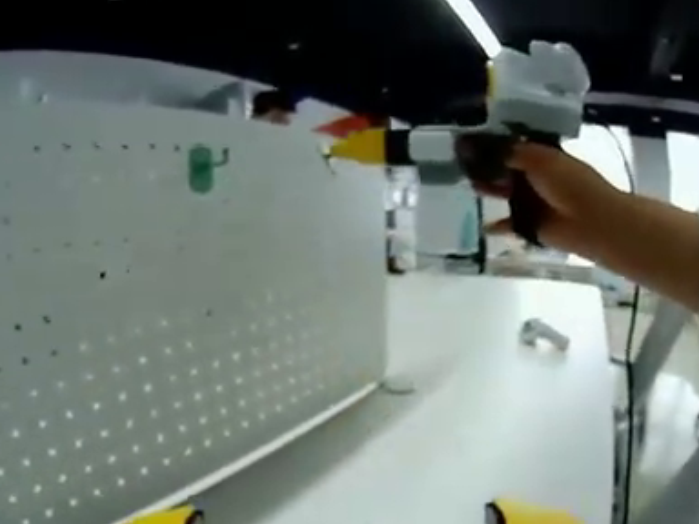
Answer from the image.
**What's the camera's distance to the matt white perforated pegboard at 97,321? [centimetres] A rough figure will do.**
26cm

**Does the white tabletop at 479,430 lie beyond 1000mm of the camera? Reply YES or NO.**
NO

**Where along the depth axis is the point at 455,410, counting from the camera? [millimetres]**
498mm

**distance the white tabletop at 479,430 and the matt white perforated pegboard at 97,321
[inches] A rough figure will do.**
17in

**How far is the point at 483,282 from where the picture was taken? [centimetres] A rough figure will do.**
169cm

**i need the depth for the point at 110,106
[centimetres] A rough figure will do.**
26cm

